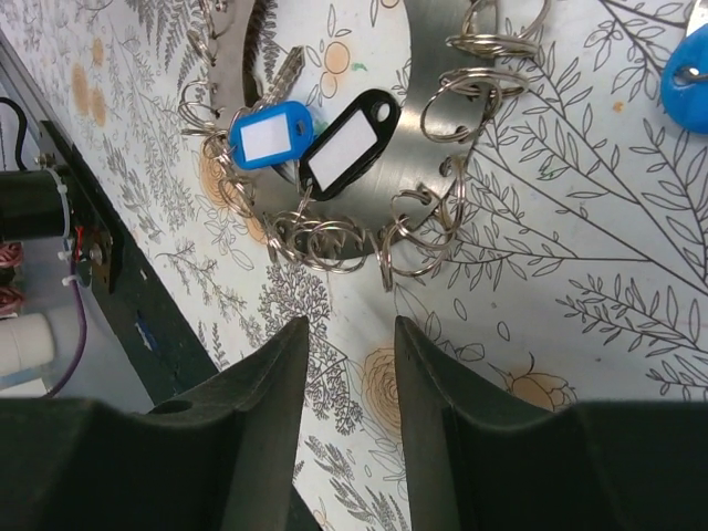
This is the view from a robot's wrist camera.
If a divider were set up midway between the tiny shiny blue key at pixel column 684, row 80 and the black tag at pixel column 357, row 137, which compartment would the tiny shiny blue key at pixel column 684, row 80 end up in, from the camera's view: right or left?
right
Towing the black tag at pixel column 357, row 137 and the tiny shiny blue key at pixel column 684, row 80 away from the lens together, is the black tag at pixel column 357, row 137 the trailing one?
no
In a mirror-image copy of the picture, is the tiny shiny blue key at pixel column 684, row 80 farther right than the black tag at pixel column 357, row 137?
no
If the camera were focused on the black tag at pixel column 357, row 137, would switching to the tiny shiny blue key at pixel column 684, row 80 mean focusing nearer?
yes
